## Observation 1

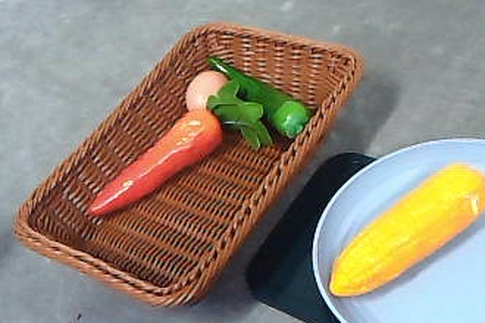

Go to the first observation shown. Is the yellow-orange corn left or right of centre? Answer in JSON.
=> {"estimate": "right"}
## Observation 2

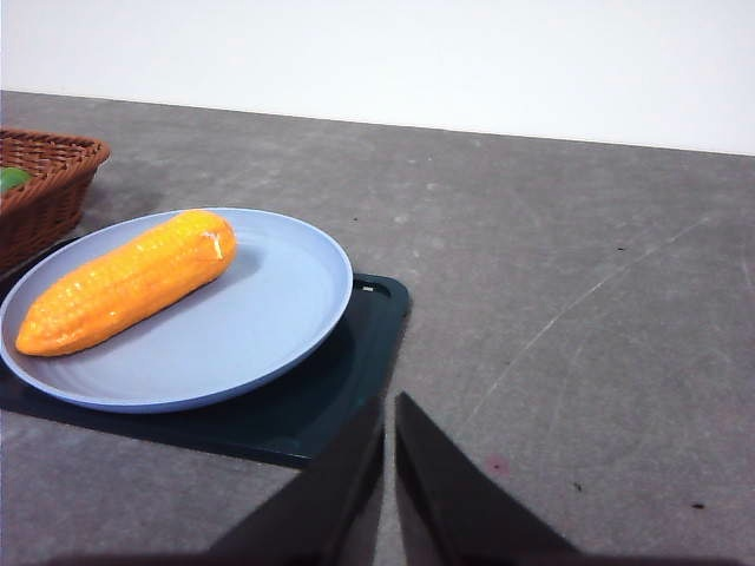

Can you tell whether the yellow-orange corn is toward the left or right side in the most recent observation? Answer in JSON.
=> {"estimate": "left"}
